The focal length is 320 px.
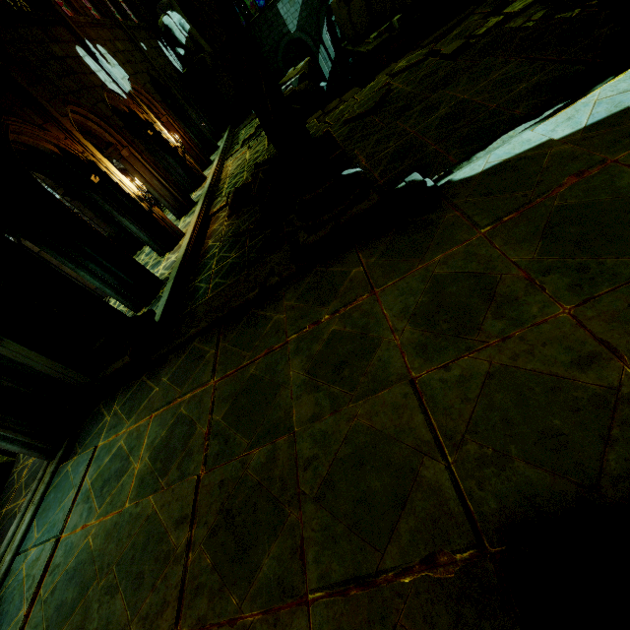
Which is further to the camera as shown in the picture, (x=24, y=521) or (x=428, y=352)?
(x=24, y=521)

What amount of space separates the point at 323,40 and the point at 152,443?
39069 mm

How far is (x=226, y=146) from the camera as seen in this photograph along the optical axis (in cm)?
1891

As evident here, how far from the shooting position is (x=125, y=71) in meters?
13.9

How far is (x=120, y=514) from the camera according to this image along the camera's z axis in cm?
333

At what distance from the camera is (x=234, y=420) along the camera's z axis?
10.7 feet

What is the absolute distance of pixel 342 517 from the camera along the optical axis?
205 cm

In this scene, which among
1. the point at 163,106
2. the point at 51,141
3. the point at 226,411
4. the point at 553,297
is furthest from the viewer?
the point at 163,106

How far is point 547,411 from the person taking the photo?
1821mm

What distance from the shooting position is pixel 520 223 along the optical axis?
274 cm

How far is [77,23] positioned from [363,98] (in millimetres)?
11944

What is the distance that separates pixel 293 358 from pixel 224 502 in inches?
55.3

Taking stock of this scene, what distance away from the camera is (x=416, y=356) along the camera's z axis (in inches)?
98.8

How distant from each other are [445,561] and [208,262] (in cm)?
857

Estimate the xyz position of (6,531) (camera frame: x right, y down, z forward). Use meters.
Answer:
(-5.40, 3.78, 5.51)

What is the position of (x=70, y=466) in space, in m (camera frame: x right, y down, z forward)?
(-3.48, 2.15, 4.48)

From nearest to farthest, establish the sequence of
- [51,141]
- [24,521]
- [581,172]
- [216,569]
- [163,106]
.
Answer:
[216,569] < [581,172] < [24,521] < [51,141] < [163,106]

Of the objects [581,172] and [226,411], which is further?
[226,411]

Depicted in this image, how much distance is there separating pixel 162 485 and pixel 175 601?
1.10 metres

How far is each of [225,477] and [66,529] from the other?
2.51 metres

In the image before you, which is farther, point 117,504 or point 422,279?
point 117,504

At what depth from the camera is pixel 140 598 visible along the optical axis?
2.53 metres

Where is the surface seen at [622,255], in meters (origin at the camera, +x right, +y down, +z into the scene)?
(2.06, -0.40, 2.11)
